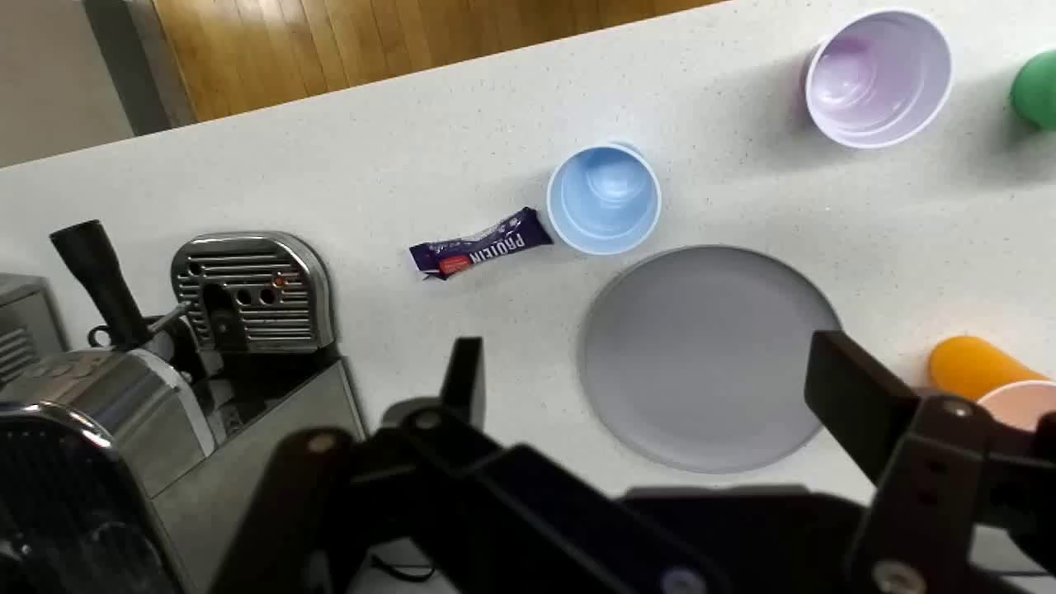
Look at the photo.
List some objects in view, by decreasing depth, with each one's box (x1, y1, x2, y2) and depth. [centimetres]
1. gray round plate: [579, 246, 840, 473]; 63.2 cm
2. purple protein bar: [409, 207, 553, 280]; 60.3 cm
3. light blue cup: [547, 142, 662, 255]; 54.6 cm
4. orange cup: [929, 336, 1049, 401]; 52.7 cm
5. light purple cup: [804, 10, 952, 148]; 47.4 cm
6. silver espresso machine: [0, 221, 364, 593]; 44.0 cm

